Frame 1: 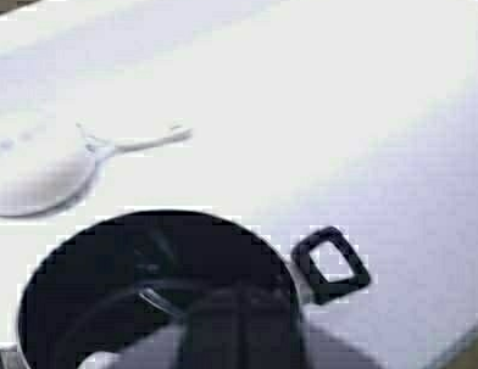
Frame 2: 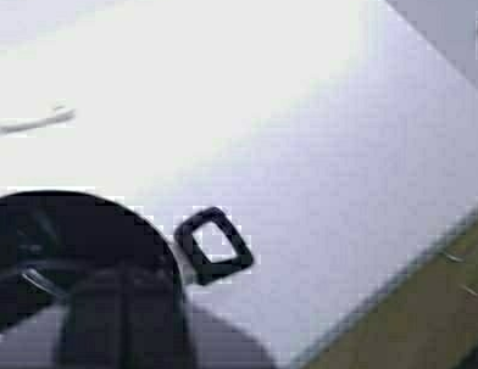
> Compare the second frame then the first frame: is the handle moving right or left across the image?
right
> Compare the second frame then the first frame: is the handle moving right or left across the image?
right
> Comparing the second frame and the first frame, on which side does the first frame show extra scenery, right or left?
left
